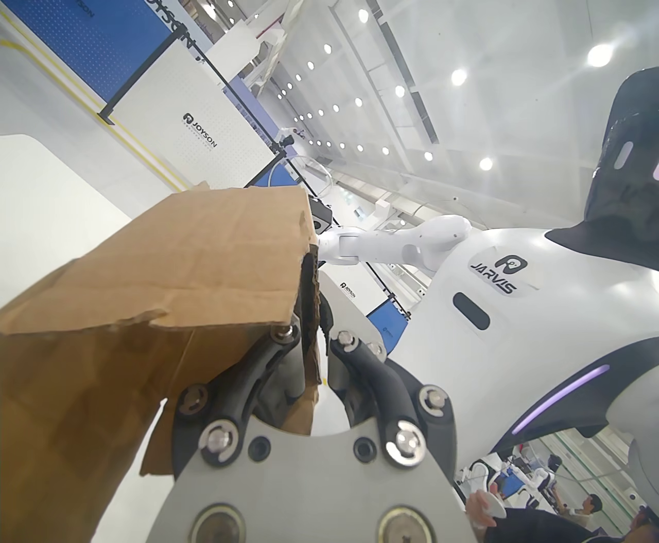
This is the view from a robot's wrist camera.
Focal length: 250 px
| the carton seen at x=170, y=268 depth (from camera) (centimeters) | 7.8 |
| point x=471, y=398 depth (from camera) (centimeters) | 31.7 |
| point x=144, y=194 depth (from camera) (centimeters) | 204.1 |
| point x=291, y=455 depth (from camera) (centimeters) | 5.6 |
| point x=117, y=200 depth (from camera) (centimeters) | 169.3 |
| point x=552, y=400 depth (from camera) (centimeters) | 25.8 |
